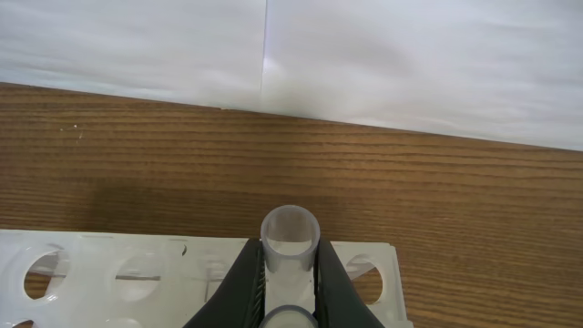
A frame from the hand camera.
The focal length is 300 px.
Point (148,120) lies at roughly 253 millimetres from the camera.
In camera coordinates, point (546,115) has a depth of 255 millimetres.
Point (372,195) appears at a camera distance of 243 millimetres.
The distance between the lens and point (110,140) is 239 millimetres.
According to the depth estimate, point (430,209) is 243 millimetres from the camera.
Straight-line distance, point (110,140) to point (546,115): 368 millimetres.
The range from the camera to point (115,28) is 207 millimetres.
